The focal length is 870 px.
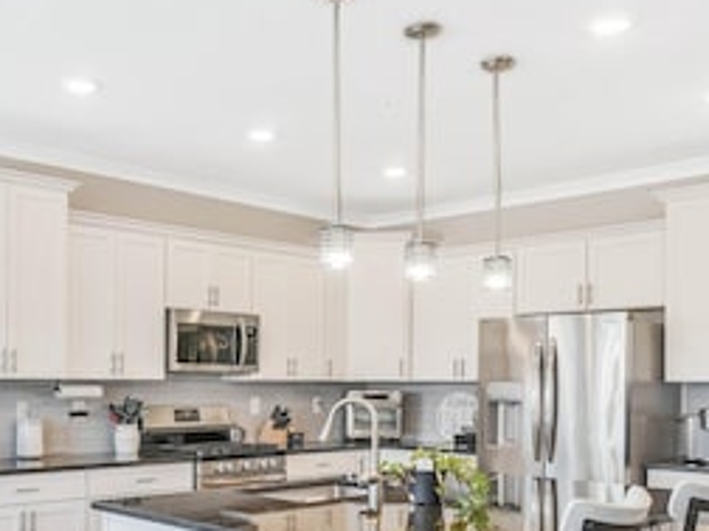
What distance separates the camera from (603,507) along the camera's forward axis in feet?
7.23

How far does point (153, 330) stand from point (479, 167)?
2290 mm

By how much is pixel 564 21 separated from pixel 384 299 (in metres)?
3.43

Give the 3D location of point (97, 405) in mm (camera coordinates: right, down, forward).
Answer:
(-1630, 886, 5293)

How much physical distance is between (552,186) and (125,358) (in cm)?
308

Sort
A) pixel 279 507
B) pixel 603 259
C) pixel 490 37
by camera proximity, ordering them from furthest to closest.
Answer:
pixel 603 259 > pixel 490 37 > pixel 279 507

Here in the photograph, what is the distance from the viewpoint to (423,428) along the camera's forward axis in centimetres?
693

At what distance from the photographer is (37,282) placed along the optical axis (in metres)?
4.69

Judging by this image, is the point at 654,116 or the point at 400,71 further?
the point at 654,116

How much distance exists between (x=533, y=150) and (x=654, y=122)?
69 cm

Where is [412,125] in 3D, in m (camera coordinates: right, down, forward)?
(0.27, -0.71, 4.87)

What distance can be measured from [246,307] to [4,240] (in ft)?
6.42

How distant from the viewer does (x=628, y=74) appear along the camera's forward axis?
425 cm

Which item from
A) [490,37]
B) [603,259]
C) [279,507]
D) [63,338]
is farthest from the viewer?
[603,259]

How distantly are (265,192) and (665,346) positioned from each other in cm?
277

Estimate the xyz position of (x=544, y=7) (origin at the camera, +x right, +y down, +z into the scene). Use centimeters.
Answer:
(65, -91, 348)

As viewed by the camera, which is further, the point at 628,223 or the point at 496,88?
the point at 628,223

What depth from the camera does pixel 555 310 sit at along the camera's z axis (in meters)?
6.07

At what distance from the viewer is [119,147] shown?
5.09 meters

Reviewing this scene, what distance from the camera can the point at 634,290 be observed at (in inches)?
229

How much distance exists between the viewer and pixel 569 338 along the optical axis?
550 centimetres

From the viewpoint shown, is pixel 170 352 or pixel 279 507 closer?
pixel 279 507

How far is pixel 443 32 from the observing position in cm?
365
